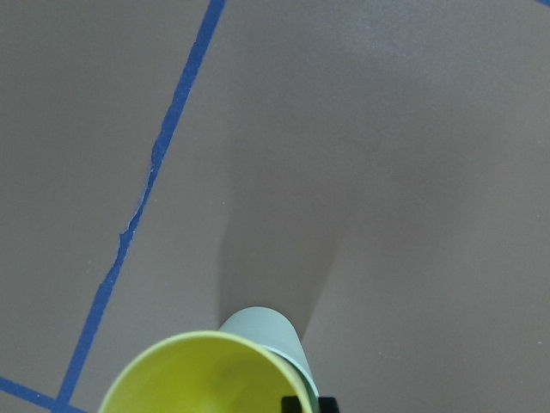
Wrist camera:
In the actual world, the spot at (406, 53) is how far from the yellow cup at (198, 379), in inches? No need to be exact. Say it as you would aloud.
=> Nine inches.
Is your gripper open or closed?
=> Can't tell; it's mostly out of view
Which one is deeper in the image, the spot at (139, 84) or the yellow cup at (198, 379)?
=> The spot at (139, 84).
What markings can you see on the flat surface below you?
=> There are blue lines across the grey surface, with a ragged, uneven stretch along the one on the left.
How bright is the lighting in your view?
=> Fairly dim, with soft shadows
